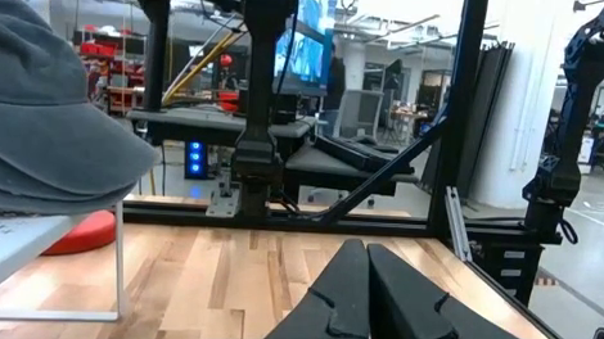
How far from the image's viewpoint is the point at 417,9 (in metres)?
4.761

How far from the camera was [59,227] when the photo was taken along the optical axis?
0.302 meters

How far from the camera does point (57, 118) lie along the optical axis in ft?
1.068

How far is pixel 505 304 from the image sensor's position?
1.853ft

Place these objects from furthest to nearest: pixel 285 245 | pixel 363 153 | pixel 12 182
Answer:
pixel 363 153, pixel 285 245, pixel 12 182

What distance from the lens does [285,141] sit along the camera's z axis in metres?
1.202

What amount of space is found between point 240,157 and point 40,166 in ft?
1.435

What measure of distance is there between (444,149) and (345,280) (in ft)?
2.590

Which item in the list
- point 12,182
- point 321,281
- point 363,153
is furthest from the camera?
point 363,153

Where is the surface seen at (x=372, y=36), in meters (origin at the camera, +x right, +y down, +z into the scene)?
(0.819, -1.537, 4.839)

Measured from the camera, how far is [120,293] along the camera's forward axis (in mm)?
453

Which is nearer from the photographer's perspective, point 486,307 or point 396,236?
point 486,307

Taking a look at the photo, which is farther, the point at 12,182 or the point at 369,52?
the point at 369,52

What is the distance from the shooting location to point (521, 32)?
4.015 metres

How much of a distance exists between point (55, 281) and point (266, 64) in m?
0.439

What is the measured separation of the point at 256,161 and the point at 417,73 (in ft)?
14.492

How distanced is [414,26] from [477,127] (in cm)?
138.5

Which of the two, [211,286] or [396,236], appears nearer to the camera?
[211,286]

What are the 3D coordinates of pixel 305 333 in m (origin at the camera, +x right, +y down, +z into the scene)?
(0.001, 0.024, 0.060)

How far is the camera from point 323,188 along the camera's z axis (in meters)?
1.081

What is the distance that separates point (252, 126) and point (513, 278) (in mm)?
654

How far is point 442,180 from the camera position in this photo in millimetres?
821

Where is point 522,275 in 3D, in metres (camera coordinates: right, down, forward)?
(0.493, 0.237, 0.884)
